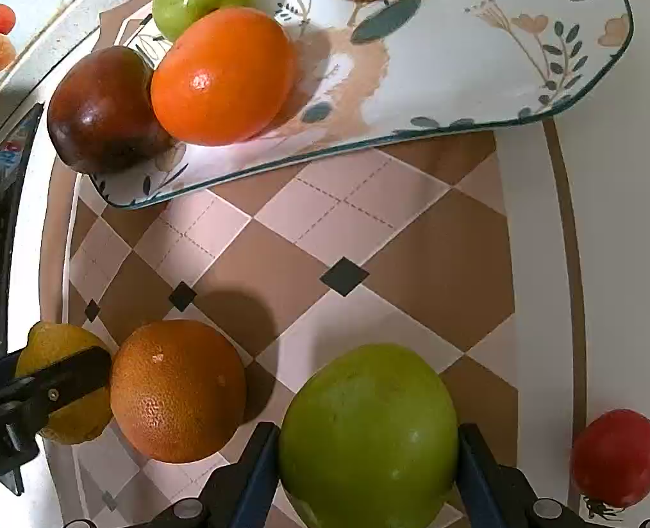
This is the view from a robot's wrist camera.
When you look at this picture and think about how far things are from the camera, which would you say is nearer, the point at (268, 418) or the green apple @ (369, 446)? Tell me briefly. The green apple @ (369, 446) is nearer the lens.
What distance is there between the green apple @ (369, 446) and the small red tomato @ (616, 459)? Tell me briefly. Estimated: 75 millimeters.
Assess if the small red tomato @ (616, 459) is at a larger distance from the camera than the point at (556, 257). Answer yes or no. no
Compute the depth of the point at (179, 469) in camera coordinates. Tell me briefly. It's about 167 millimeters away.
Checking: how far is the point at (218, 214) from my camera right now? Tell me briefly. Its depth is about 179 millimeters.
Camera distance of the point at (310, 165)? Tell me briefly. 164 millimeters or so.
